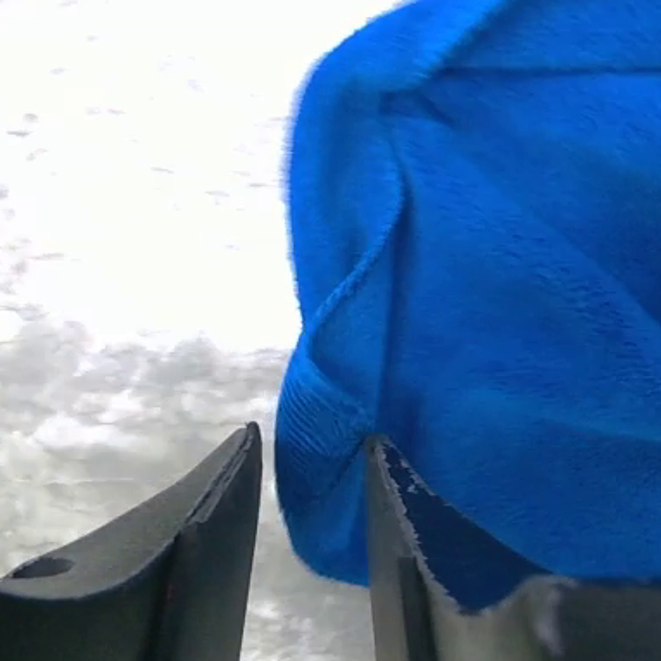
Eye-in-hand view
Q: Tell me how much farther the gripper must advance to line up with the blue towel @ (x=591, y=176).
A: Counting only the direction the gripper points, the blue towel @ (x=591, y=176) is ahead of the jaw tips by 3.7 centimetres.
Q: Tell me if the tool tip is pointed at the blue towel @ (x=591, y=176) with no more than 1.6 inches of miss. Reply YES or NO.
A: NO
